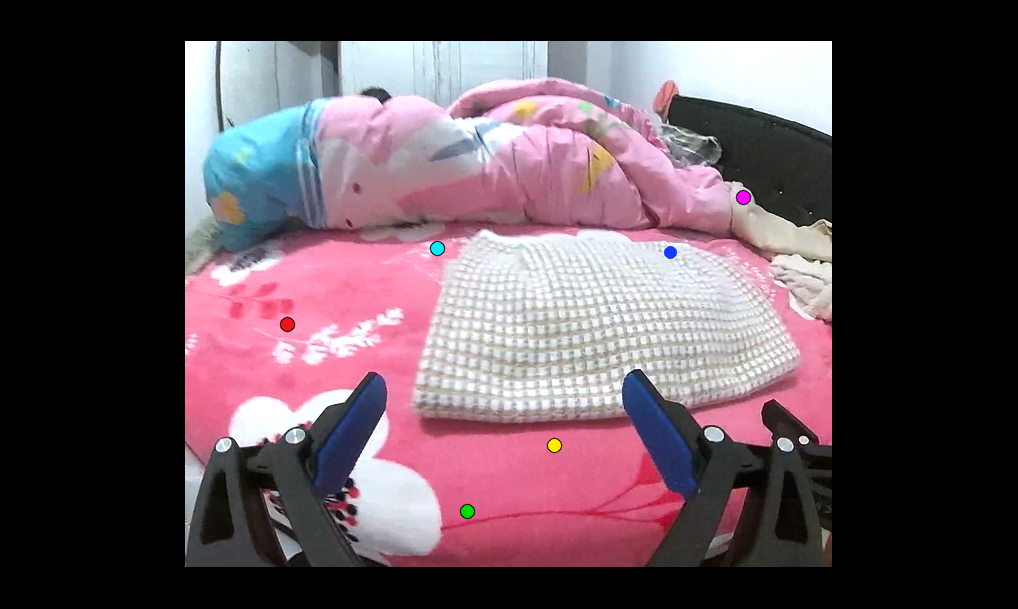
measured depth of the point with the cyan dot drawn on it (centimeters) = 52.4
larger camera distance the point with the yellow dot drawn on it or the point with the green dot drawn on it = point with the yellow dot drawn on it
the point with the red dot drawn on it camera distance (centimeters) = 34.6
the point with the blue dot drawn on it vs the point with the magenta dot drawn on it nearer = point with the blue dot drawn on it
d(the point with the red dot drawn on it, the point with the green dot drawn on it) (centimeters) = 35.5
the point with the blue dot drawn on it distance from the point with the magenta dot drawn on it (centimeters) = 63.2
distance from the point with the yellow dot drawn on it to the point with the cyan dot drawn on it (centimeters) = 40.3
